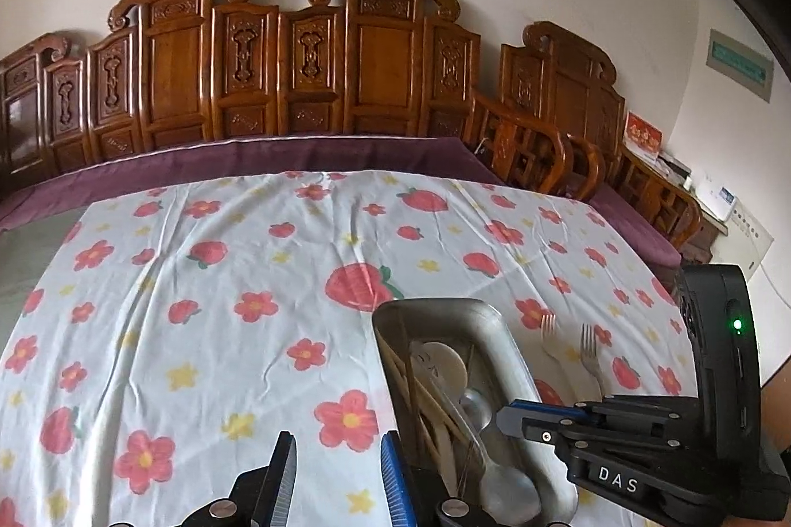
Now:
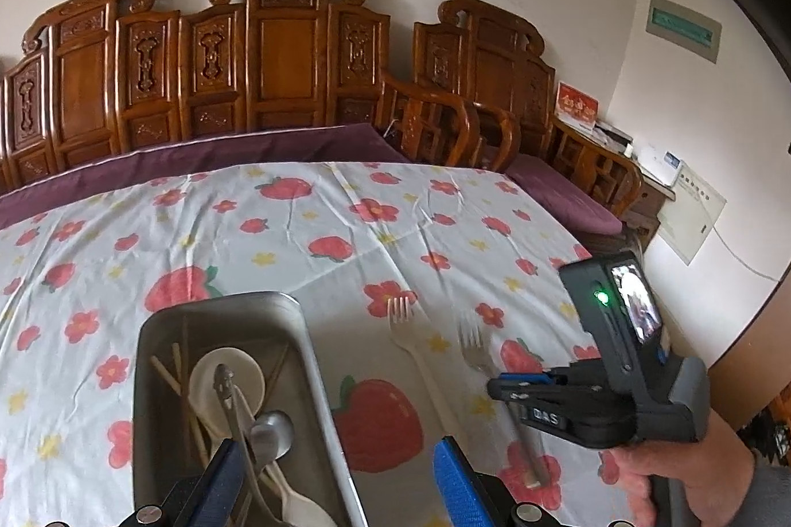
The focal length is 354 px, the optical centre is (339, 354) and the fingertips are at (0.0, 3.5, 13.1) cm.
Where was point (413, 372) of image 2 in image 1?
[560, 376]
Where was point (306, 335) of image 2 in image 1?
[507, 340]
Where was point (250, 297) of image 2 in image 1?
[455, 301]
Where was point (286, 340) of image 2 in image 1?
[470, 341]
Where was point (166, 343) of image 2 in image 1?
[389, 334]
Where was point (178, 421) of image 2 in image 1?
[403, 403]
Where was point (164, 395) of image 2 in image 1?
[390, 381]
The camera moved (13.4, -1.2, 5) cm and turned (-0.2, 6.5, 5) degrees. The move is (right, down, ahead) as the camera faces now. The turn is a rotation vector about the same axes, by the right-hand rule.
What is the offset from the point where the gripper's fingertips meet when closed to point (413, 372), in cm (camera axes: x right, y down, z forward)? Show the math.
Match in image 1: (560, 376)
Lens distortion: too large to triangulate
Estimated depth: about 29.5 cm
Right of the camera = (x - centre x) * depth / focal length = (413 - 339) * 29.5 / 354 = 6.2 cm
Down from the camera = (y - centre y) * depth / focal length = (372 - 354) * 29.5 / 354 = 1.5 cm
Offset = (right, down, depth) - fingertips = (6.2, 1.5, 29.5) - (0.0, 3.5, 13.1) = (6.2, -2.0, 16.4) cm
Between the fingers? no
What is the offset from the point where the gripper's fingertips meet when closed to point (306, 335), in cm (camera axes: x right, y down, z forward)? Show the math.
Match in image 1: (507, 340)
Lens distortion: too large to triangulate
Estimated depth: about 23.7 cm
Right of the camera = (x - centre x) * depth / focal length = (306 - 339) * 23.7 / 354 = -2.2 cm
Down from the camera = (y - centre y) * depth / focal length = (335 - 354) * 23.7 / 354 = -1.3 cm
Offset = (right, down, depth) - fingertips = (-2.2, -1.3, 23.7) - (0.0, 3.5, 13.1) = (-2.2, -4.8, 10.6) cm
Between the fingers? no
